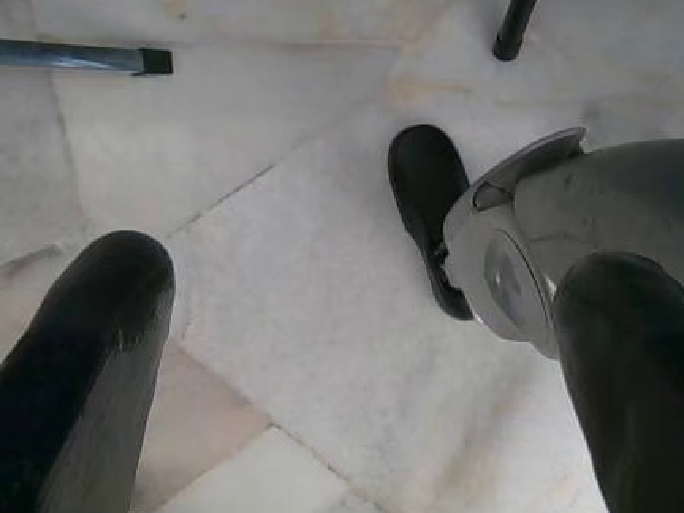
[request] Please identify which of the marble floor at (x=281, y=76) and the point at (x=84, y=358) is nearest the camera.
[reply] The point at (x=84, y=358)
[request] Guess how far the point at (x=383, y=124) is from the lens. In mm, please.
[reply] About 555 mm
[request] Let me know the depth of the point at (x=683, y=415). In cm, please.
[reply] About 7 cm
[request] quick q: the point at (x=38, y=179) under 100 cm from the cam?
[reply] Yes
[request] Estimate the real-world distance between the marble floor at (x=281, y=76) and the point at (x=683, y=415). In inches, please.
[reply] About 20 in
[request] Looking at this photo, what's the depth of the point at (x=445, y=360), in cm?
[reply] About 59 cm
